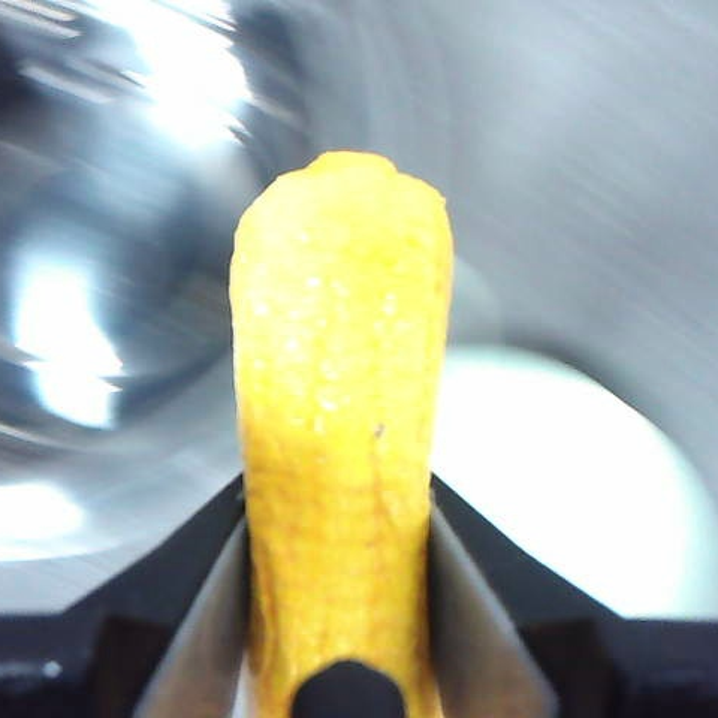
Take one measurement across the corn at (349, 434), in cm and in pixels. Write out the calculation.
True size ~ 3.1 cm
Endpoints: (241, 434), (433, 434)
Apparent size = 433 - 241 = 192 px
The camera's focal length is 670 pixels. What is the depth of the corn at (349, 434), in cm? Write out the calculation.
Depth = focal length * true size / apparent size = 670 * 3.1 / 192 = 10.8 cm
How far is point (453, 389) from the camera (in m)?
0.33
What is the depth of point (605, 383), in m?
0.35
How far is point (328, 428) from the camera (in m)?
0.10
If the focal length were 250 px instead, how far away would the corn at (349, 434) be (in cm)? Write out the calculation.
Depth = focal length * true size / apparent size = 250 * 3.1 / 192 = 4.0 cm
